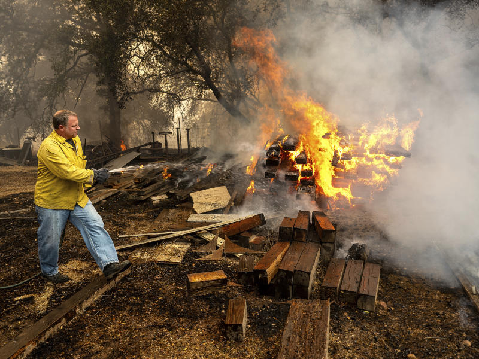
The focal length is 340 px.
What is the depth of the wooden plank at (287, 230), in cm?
470.7
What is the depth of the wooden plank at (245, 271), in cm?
418.0
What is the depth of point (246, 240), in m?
5.523
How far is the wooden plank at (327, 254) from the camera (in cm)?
473.8
